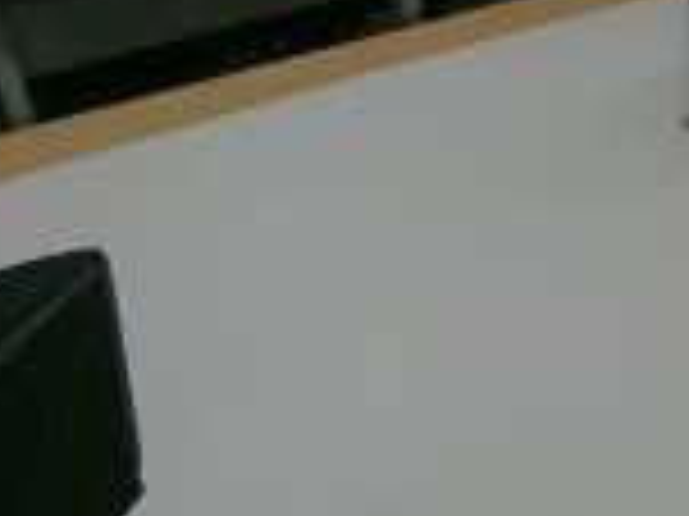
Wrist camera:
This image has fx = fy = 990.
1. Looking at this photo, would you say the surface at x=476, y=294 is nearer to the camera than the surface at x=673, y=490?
nope
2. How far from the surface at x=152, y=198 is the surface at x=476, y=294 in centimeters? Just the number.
15.8
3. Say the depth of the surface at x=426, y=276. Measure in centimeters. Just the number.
36.3
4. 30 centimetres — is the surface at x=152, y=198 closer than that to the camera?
nope
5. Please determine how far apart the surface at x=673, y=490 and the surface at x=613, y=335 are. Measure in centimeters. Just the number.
7.3
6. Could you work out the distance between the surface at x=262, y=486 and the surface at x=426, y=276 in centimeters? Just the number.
11.2
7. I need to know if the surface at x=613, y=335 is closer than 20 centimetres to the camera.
nope
